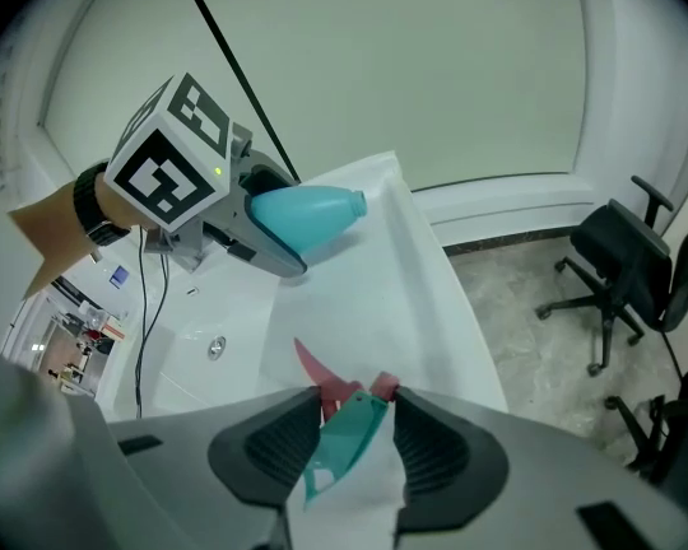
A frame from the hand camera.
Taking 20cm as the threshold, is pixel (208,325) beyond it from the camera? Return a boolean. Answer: True
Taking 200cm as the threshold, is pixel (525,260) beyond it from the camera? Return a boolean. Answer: False
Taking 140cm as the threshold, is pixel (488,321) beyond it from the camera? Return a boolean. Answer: False
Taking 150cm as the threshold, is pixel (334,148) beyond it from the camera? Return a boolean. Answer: False
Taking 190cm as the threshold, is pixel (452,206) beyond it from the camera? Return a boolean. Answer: False
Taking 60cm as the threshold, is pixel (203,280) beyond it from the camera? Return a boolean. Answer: False
